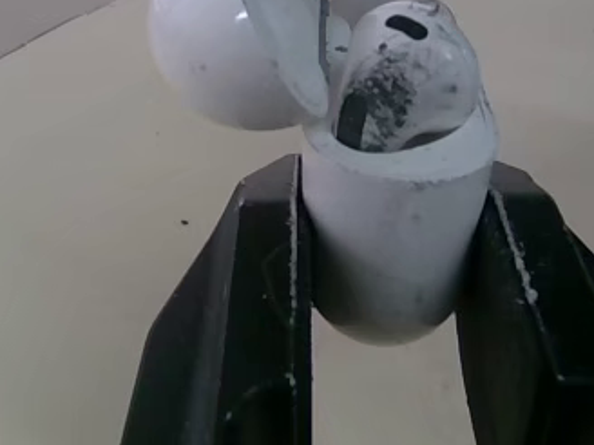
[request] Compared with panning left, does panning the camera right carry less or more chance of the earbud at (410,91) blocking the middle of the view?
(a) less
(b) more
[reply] b
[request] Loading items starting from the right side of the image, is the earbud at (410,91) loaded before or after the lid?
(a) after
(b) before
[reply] b
